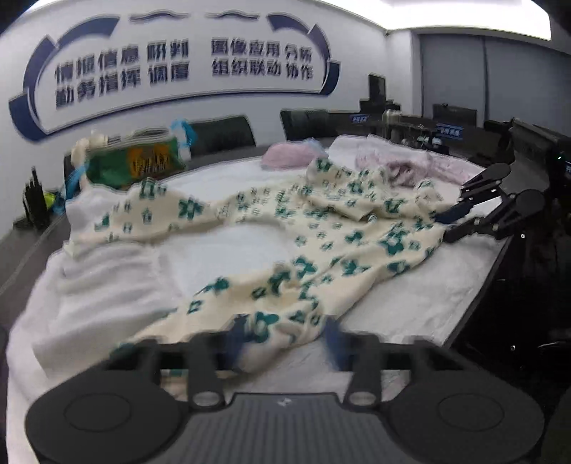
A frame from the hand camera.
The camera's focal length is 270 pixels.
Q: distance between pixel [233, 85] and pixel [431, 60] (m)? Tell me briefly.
About 3.56 m apart.
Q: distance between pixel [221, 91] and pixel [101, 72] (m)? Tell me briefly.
About 1.34 m apart.
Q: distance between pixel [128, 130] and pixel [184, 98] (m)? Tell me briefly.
About 0.65 m apart.
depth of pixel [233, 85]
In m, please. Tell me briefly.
It's 2.45 m away.
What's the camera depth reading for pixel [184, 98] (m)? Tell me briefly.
The depth is 2.22 m.
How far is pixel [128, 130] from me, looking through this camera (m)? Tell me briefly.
About 2.03 m.
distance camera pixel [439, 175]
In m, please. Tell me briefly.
It's roughly 0.56 m from the lens.
